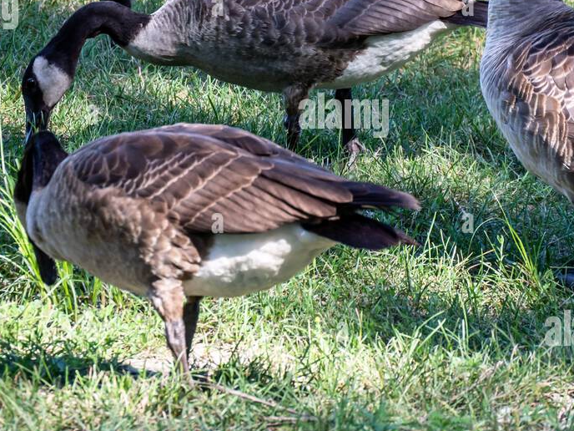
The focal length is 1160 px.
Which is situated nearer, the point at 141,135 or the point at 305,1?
the point at 141,135

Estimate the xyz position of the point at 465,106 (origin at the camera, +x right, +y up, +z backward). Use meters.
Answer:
(1.11, 0.68, -7.14)

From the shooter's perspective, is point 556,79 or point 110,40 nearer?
point 556,79

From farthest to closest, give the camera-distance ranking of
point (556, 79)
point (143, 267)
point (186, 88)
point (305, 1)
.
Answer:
point (186, 88) > point (305, 1) > point (556, 79) > point (143, 267)

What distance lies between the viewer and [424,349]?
188 inches

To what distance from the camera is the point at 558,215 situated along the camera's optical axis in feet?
20.2

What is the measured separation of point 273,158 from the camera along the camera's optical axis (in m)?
4.37

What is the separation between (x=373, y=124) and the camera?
7.01 meters

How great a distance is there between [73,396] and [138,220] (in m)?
0.68

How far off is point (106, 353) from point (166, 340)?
0.93ft

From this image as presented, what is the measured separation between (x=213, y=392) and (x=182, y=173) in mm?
807

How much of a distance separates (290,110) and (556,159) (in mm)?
1793

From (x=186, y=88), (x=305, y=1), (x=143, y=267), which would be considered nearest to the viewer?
(x=143, y=267)

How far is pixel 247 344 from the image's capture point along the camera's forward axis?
4.97 m

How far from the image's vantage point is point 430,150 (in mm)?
6656

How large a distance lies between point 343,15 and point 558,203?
1.56 m

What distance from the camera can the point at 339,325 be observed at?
497cm

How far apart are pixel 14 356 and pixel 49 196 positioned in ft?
2.03

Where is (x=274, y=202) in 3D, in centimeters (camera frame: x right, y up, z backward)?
(-4, 5, -413)

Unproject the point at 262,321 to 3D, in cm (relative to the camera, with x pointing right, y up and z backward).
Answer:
(-10, -46, -504)

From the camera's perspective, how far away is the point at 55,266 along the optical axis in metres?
5.06

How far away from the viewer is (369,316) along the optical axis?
16.7 feet
